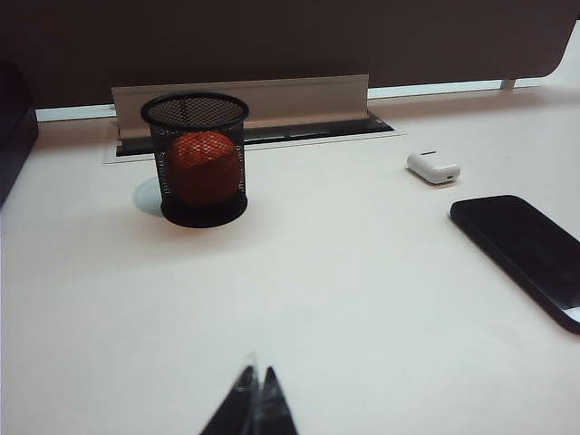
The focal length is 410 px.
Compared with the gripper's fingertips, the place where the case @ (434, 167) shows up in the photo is higher.
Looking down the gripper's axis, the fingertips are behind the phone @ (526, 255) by 218mm.
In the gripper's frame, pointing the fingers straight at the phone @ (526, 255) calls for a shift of 194mm to the right and 111mm down.
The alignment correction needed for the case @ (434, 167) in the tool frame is 156mm to the right and 90mm down.
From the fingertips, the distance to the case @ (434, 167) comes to 402mm.
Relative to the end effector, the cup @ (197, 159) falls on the left.
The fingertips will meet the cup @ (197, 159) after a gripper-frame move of 78mm to the left, 45mm down and 262mm forward.
